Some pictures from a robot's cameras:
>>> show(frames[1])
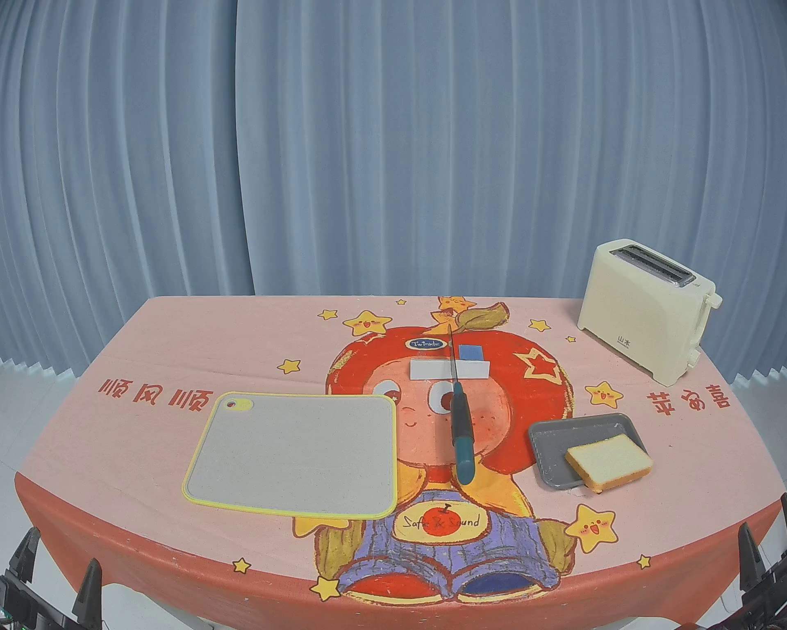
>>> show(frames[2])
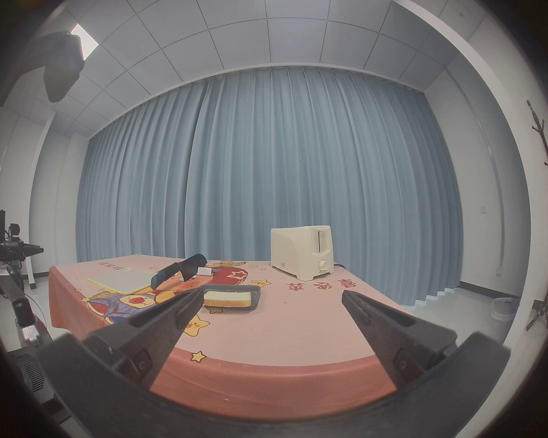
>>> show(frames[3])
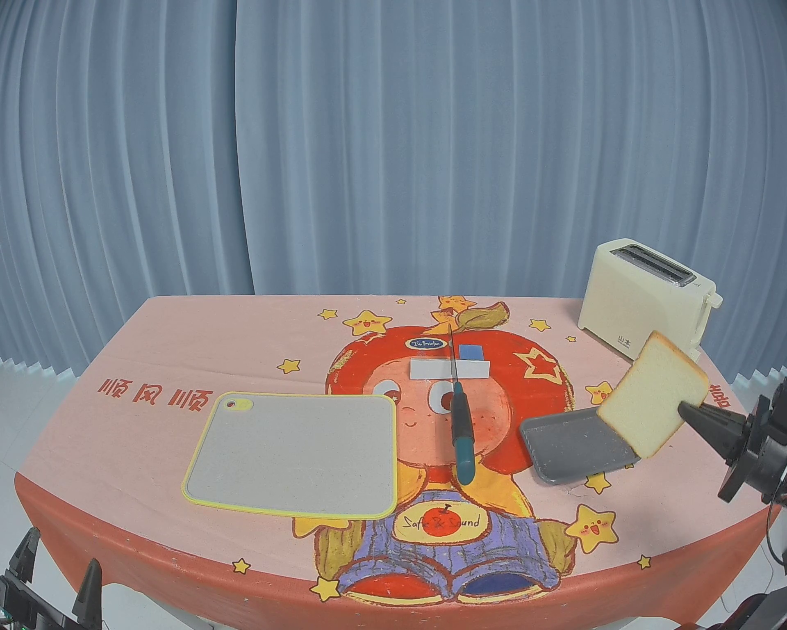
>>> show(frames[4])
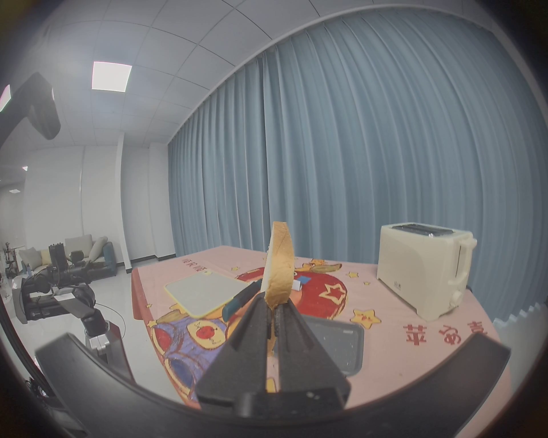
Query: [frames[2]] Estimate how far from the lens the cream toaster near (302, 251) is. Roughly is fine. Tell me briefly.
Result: Close to 0.41 m.
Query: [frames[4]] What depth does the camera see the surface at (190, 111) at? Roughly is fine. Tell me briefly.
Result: It's roughly 2.04 m from the lens.
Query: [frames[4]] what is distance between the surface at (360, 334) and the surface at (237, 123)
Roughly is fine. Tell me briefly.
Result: roughly 1.81 m
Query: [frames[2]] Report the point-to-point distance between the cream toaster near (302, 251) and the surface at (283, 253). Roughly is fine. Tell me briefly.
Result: It's about 0.09 m.
